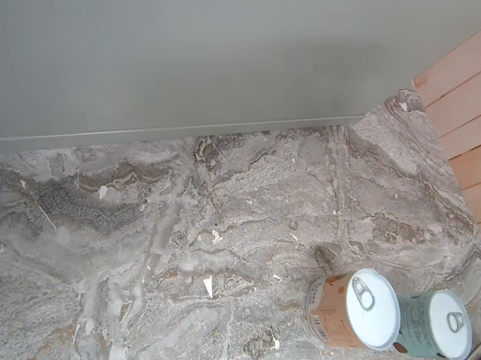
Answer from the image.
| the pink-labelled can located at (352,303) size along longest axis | 9.6 centimetres |
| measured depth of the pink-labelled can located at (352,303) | 29.6 centimetres |
